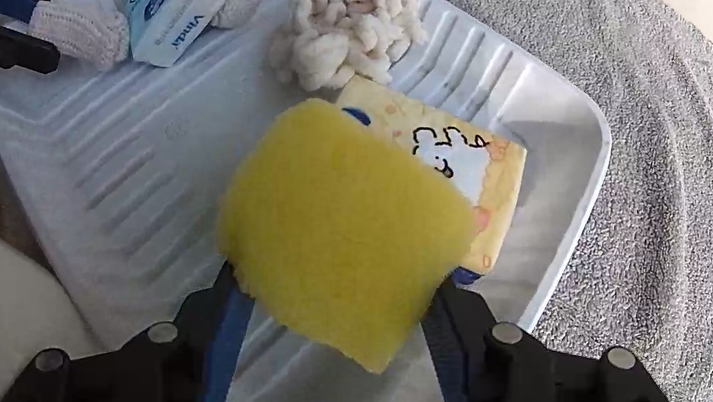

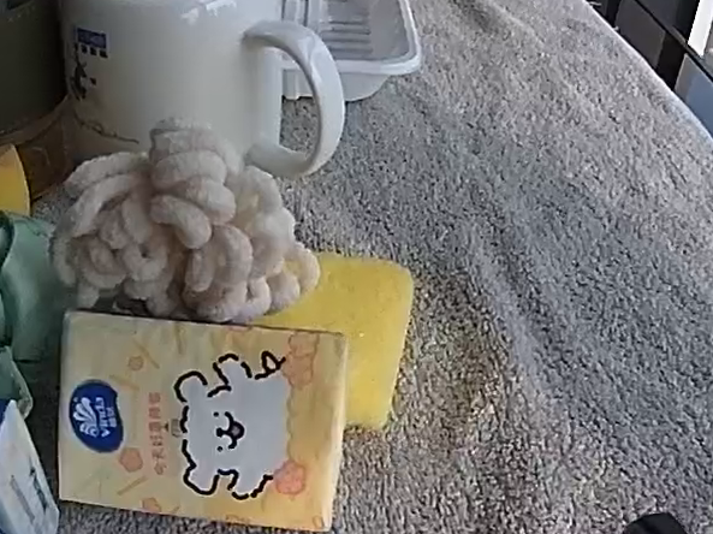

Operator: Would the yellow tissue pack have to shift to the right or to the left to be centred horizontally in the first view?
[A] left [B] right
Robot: A
